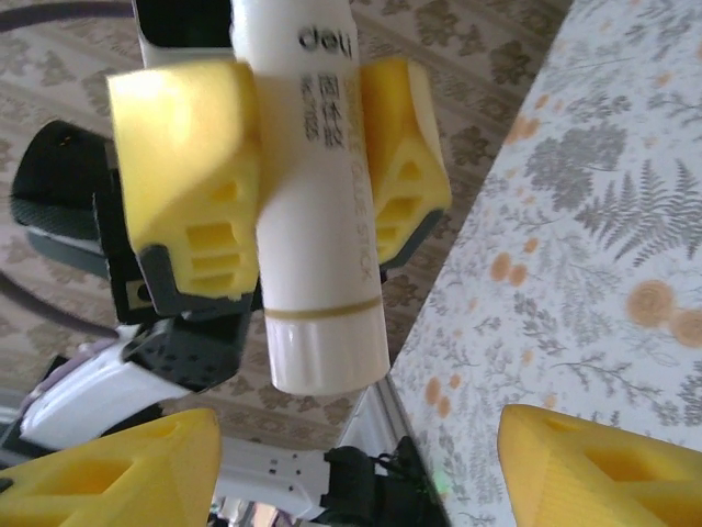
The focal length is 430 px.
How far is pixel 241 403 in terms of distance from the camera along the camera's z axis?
0.821 m

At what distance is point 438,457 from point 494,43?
622mm

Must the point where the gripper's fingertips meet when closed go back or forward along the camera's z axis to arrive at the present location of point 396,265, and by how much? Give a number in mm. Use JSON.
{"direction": "forward", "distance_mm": 36}

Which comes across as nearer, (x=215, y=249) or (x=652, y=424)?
(x=215, y=249)

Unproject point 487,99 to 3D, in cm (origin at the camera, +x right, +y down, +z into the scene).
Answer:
(22.0, -27.0, 70.2)

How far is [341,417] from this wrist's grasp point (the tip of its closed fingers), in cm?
83.0

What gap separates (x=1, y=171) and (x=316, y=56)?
29.77 inches

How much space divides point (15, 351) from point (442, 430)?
2.344 ft

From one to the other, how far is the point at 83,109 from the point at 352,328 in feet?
2.297

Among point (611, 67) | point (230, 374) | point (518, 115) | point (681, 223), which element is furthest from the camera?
point (518, 115)

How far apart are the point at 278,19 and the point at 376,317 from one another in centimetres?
5.8

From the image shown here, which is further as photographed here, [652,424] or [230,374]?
[652,424]

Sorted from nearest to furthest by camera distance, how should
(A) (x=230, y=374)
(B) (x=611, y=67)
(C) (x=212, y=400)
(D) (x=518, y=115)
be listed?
(A) (x=230, y=374) < (B) (x=611, y=67) < (D) (x=518, y=115) < (C) (x=212, y=400)

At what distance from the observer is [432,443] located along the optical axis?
1.878ft

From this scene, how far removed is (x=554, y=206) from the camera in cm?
49.9

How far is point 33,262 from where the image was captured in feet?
2.216

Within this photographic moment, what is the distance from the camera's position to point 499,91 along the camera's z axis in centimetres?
70.1

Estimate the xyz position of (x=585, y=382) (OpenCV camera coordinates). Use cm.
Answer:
(20.8, 10.8, 38.3)

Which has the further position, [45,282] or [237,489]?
[45,282]

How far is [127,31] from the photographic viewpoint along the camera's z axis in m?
0.589

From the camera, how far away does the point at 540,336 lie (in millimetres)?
453

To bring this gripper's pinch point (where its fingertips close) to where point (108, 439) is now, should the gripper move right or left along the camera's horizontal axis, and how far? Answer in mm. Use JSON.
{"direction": "left", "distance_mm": 45}

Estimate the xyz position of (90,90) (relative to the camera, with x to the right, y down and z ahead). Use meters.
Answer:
(-0.377, -0.247, 0.606)

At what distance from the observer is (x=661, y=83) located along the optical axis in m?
0.411

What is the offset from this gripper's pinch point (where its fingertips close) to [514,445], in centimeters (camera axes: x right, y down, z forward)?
(3.1, 0.1, -0.8)

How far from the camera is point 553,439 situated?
7.3 centimetres

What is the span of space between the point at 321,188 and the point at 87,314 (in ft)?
2.577
